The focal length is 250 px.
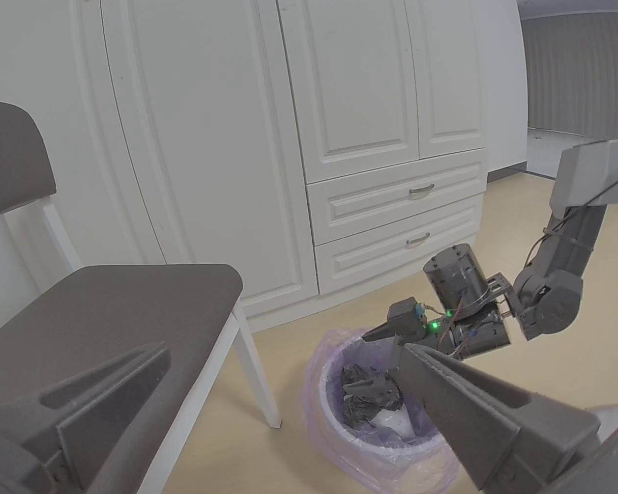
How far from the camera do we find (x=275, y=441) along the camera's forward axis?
1.619 feet

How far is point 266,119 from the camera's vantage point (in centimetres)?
54.1

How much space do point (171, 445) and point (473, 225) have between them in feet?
3.96

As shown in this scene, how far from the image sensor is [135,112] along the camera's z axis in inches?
16.65

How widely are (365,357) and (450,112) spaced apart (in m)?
0.80

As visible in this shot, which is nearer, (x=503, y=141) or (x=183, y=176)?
(x=183, y=176)

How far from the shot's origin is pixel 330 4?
468 millimetres

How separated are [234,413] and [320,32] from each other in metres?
0.96

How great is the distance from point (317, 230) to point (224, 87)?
0.44 meters

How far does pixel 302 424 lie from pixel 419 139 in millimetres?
853

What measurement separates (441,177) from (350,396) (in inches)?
29.43

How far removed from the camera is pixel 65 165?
39.9 centimetres

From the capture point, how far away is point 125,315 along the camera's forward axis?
0.834ft

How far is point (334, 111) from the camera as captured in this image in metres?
0.59

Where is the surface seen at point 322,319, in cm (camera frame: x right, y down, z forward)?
(4.6, 24.1, 83.6)

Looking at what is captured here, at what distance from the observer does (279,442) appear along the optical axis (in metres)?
0.49

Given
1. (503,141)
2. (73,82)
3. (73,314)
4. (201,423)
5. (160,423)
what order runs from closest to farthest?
1. (160,423)
2. (73,314)
3. (73,82)
4. (201,423)
5. (503,141)

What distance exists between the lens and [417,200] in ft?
2.67

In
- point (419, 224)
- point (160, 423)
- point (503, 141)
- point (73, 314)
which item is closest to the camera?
point (160, 423)

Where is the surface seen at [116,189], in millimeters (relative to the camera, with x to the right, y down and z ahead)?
(-438, -124, 473)

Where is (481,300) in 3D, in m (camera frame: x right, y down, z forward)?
(0.188, 0.060, 0.250)

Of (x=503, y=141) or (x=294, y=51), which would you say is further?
(x=503, y=141)

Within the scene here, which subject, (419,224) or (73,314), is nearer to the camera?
(73,314)
